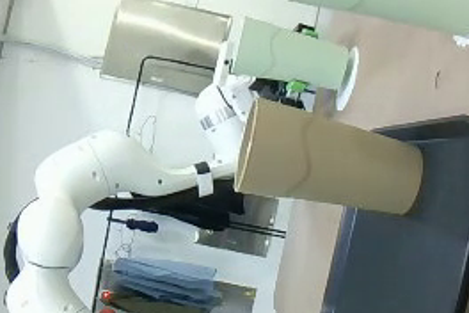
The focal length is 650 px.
What is the longest measurement of the tan cup at x=297, y=153? Answer in centimeters.
15.9 cm

How wide must the gripper open to fit around the tan cup at x=297, y=153? Answer in centimeters.
7.1 cm

